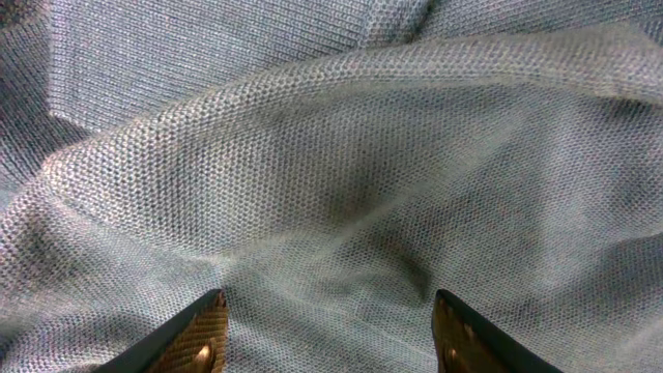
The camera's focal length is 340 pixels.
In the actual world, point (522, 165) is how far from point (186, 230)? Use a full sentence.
Going straight from point (522, 165) to point (186, 230) covers 9.6cm.

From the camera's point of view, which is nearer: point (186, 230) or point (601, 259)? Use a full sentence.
The nearer to the camera, of point (186, 230) and point (601, 259), is point (186, 230).

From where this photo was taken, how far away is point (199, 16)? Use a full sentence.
Seen from the camera, point (199, 16) lies at a depth of 8.1cm.

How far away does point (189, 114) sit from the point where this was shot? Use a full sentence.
In this image, the depth of point (189, 114) is roughly 7.7cm.

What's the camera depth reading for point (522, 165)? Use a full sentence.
Looking through the camera, point (522, 165) is about 9.9cm away.

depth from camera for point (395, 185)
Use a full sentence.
The distance from the camera to point (395, 185) is 9.4cm.

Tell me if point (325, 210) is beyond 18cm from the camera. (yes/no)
no

